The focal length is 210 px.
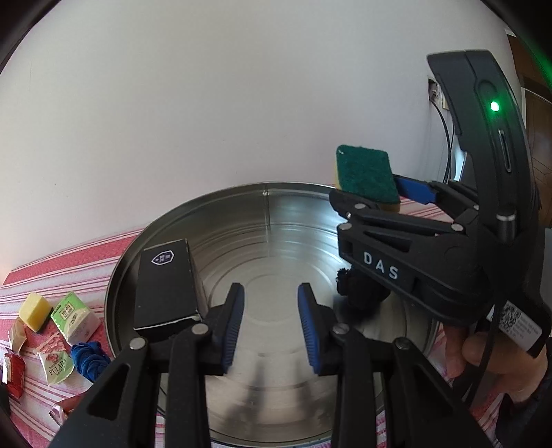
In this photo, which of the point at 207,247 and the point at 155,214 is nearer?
the point at 207,247

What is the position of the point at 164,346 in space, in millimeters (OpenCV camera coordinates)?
(-43, 45, 69)

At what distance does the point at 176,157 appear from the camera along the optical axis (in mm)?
306

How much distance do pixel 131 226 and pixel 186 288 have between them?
0.965 feet

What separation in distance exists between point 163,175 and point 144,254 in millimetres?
199

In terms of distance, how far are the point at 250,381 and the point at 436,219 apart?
0.398 meters

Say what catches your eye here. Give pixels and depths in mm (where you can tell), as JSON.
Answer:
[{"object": "red packet", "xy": [12, 375]}, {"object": "black box", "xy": [165, 282], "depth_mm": 143}, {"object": "snack packet", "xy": [55, 361]}, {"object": "yellow block", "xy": [35, 310]}, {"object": "green packet", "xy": [70, 315]}, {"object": "sponge", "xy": [365, 172], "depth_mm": 131}]

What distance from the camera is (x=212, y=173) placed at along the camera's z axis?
0.341 metres

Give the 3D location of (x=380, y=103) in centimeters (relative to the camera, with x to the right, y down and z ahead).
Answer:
(23.6, -28.4, 34.8)

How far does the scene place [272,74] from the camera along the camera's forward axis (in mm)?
273

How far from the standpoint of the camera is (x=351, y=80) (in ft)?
1.006

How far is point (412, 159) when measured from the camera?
46.0 centimetres

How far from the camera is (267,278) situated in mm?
215

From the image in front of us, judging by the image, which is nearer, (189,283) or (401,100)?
(189,283)

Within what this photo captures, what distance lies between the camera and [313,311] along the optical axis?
9.0 centimetres

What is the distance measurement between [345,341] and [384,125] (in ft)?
1.579

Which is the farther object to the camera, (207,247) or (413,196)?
(207,247)

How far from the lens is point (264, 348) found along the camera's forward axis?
0.154m
